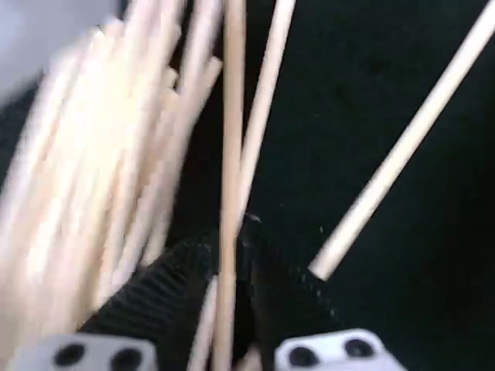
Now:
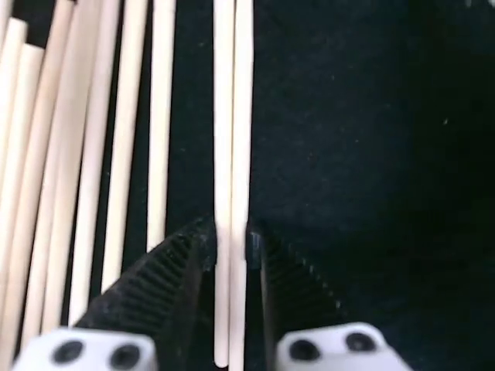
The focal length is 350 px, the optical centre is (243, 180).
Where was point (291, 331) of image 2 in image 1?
on the gripper
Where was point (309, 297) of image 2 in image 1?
on the gripper
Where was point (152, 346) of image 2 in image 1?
on the gripper
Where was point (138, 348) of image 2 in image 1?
on the gripper
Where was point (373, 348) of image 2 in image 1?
on the gripper
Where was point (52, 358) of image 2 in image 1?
on the gripper
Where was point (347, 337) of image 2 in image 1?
on the gripper
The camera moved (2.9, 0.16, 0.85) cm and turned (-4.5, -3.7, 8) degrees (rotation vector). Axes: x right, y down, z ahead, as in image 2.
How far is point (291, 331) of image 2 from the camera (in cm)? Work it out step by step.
Match in image 1: it moves with the camera, so can't triangulate
Depth by eye ≈ 8.1 cm
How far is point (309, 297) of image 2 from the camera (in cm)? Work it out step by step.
Match in image 1: it moves with the camera, so can't triangulate
Depth by eye ≈ 9.3 cm
